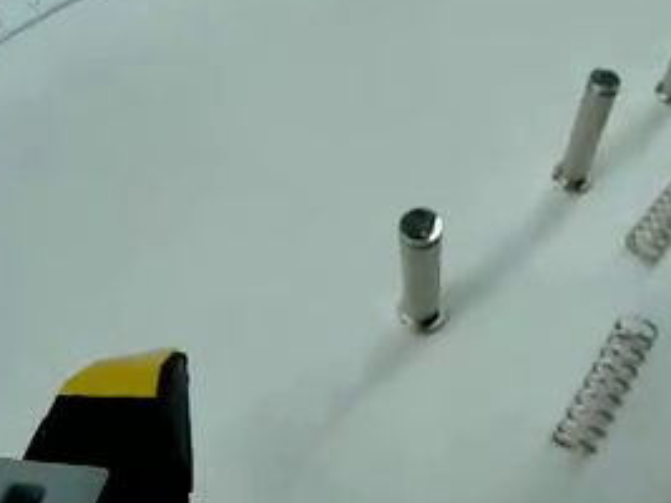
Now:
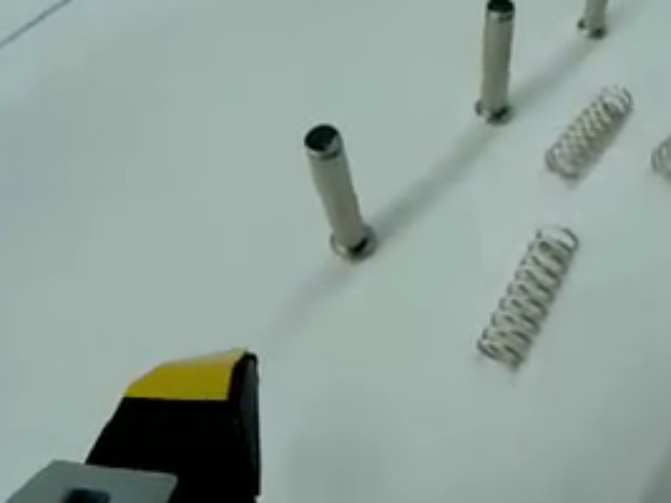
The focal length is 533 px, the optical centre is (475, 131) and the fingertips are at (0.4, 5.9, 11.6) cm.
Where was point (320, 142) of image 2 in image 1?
[418, 229]
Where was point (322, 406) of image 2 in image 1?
[386, 482]
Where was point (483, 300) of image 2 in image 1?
[558, 390]
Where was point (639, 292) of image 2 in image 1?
out of view
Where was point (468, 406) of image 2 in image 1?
[540, 493]
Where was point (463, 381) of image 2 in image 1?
[536, 469]
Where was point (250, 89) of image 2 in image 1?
[304, 118]
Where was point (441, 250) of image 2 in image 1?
[514, 329]
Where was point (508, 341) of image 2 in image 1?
[583, 434]
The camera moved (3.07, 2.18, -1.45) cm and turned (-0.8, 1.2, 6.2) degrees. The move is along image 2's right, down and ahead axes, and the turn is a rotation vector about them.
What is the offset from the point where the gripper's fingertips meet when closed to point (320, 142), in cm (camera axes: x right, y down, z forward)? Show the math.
Match in image 1: (418, 229)
Lens distortion: small
With the camera's turn undone = (418, 229) rotated by (0.8, -1.2, -6.2) degrees = (417, 228)
Disparity in x = 417 - 320 = 97 px
Pixels from centre = 417 - 475 = -58 px
Depth = (focal length * move right - pixels from centre * move ahead) / disparity = (533 * 3.07 - (-58) * (-1.45)) / 97 = (1636.31 - 84.1) / 97 = 1552.21 / 97 = 16.0 cm
Right of the camera = (x - centre x) * depth / focal length = (320 - 475) * 16.0 / 533 = -4.7 cm
Down from the camera = (y - centre y) * depth / focal length = (142 - 131) * 16.0 / 533 = 0.3 cm
From the fingertips = (right, down, depth) - fingertips = (-4.7, 0.3, 16.0) - (0.4, 5.9, 11.6) = (-5.1, -5.6, 4.4) cm
Would the fingertips close on that exact spot? no
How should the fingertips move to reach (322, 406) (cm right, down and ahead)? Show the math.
Match in image 1: (386, 482)
Lens distortion: too large to triangulate
Depth: about 15.2 cm
Right of the camera: about -5.0 cm
Down from the camera: about 8.9 cm
From the fingertips = (right, down, depth) - fingertips = (-5.0, 8.9, 15.2) - (0.4, 5.9, 11.6) = (-5.4, 3.0, 3.6) cm
Would the fingertips close on that exact spot? no
